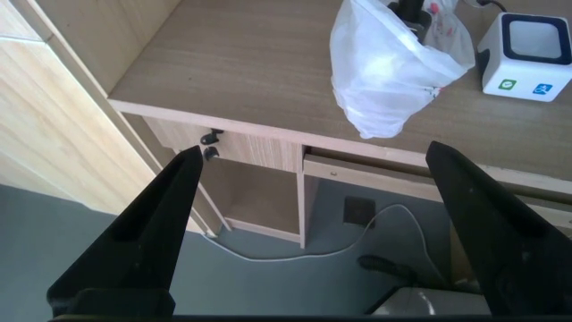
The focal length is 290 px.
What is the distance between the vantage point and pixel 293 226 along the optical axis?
0.86m

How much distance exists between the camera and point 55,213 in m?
1.05

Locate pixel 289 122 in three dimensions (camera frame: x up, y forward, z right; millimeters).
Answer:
(56, 381, 6)

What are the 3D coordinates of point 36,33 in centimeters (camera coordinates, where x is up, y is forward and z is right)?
(15.5, 33.8, -29.1)

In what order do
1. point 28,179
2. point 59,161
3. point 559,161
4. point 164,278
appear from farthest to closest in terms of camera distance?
1. point 28,179
2. point 59,161
3. point 559,161
4. point 164,278

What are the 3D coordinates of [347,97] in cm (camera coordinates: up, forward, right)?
(7.4, 31.9, 6.8)

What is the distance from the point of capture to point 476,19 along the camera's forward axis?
1.696 feet

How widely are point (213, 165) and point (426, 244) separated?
0.72 meters

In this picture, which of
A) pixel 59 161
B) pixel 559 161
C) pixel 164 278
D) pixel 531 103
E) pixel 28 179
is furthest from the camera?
pixel 28 179

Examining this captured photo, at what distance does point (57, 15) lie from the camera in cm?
34.8

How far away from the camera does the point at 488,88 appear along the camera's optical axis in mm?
390

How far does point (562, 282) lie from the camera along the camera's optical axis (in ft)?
0.22

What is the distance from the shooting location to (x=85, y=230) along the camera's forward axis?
3.303 ft

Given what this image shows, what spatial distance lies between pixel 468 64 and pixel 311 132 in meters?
0.20

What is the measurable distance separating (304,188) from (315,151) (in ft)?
0.43

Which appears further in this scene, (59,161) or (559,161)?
(59,161)

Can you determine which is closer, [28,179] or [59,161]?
[59,161]

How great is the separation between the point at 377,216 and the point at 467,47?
710 millimetres

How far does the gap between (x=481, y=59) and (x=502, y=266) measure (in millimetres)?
437

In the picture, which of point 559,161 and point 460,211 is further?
point 559,161

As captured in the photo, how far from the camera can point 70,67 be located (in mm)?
382

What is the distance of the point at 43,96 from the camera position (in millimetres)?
440

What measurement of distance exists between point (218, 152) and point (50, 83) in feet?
0.83
